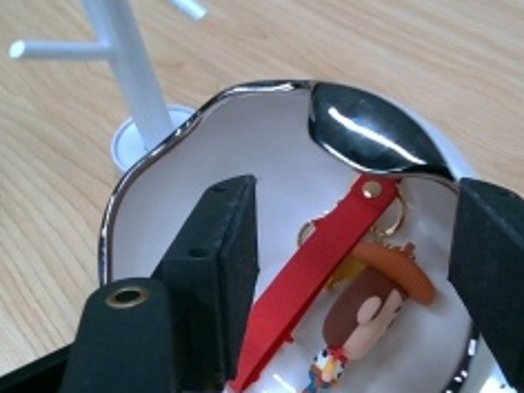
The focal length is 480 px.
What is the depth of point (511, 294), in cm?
8.2
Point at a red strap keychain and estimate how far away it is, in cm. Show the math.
Position in the image: (283, 305)
Opposite edges: (285, 264), (317, 288)
Size in the image = √((317 − 285)² + (288 − 264)²) = 40 px
Actual size ≈ 1.6 cm
Distance = focal length × actual size / size in the image = 480 × 1.6 / 40 = 19.2 cm
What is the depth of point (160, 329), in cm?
6.3
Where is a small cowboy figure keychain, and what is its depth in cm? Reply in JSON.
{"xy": [391, 283], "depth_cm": 17.8}
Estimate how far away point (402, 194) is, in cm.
19.7
